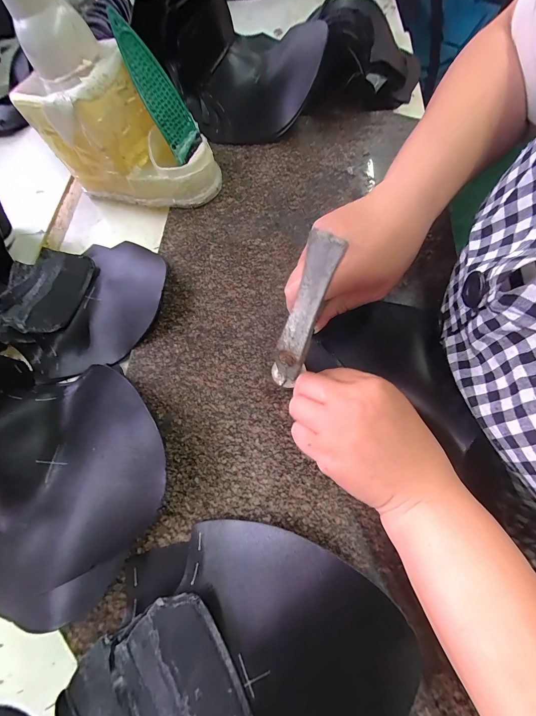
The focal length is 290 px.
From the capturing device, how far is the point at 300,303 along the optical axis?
7.04 inches

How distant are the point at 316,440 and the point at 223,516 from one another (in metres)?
0.116

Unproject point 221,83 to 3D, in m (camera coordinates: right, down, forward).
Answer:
(-0.066, -0.390, 0.410)

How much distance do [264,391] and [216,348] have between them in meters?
0.069

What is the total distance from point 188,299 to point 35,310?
157mm

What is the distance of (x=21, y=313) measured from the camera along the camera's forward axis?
0.294 m

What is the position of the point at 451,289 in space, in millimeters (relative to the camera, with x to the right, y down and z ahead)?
(150, -56, 233)

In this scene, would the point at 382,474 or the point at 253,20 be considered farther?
the point at 253,20

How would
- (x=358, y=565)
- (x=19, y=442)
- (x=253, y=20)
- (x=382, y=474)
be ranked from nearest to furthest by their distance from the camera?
1. (x=382, y=474)
2. (x=358, y=565)
3. (x=19, y=442)
4. (x=253, y=20)

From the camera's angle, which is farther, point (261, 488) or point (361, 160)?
point (361, 160)

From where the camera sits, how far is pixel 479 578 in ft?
0.475

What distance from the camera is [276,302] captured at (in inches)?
12.17

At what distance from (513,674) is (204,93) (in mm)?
612

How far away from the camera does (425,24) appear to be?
76.9 centimetres

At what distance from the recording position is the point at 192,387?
283mm

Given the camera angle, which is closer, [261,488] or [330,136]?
[261,488]

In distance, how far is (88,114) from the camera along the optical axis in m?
0.292

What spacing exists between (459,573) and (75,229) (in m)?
0.523

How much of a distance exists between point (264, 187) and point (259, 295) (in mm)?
165

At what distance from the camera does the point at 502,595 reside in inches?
5.54

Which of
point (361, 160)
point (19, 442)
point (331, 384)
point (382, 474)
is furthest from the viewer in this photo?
point (361, 160)

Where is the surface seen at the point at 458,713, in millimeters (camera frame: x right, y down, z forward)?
(123, 229, 182)

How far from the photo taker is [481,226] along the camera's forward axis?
208mm
